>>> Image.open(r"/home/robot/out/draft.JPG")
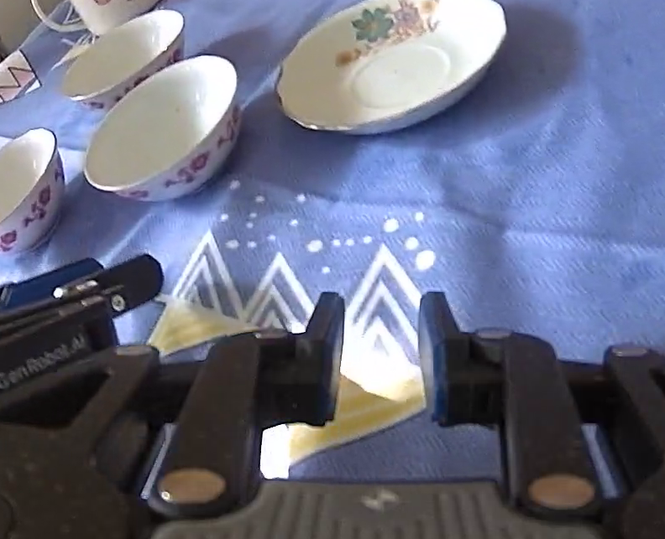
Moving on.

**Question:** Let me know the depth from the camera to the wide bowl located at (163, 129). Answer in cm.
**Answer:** Around 32.7 centimeters

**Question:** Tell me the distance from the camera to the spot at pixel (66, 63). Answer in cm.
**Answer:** Around 51.1 centimeters

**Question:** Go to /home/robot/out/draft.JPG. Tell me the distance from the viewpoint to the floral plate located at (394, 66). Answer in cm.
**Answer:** Around 30.5 centimeters

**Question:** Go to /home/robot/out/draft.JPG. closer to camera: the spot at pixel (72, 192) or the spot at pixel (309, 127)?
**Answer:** The spot at pixel (309, 127)

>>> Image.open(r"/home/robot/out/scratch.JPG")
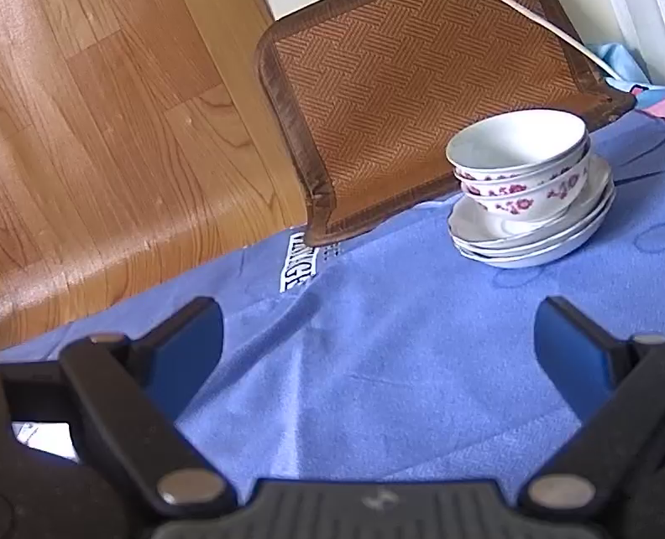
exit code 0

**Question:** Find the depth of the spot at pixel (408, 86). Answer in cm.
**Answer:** Around 70.2 centimeters

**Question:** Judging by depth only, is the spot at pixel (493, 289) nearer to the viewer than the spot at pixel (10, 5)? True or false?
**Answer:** True

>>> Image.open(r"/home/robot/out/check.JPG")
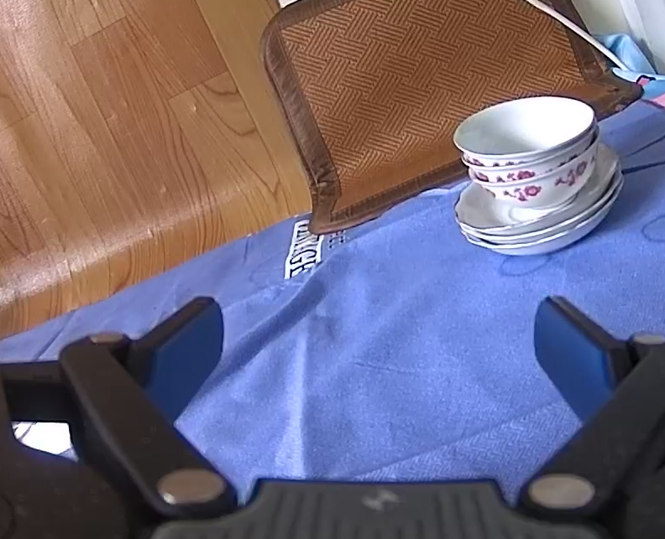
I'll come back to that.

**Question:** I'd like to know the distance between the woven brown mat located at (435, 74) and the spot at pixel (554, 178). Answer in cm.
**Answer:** Around 38.1 centimeters

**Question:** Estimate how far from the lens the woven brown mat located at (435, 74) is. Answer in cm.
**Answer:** Around 69.3 centimeters

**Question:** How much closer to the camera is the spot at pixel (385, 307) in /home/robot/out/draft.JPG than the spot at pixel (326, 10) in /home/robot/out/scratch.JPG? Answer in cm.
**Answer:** 46.7 centimeters

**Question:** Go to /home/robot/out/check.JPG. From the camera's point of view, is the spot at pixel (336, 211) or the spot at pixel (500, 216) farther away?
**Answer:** The spot at pixel (336, 211)

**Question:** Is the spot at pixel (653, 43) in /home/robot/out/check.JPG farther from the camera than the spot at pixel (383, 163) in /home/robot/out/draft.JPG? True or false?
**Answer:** True

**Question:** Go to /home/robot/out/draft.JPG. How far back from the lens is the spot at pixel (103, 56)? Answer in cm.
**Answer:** Around 39.9 centimeters

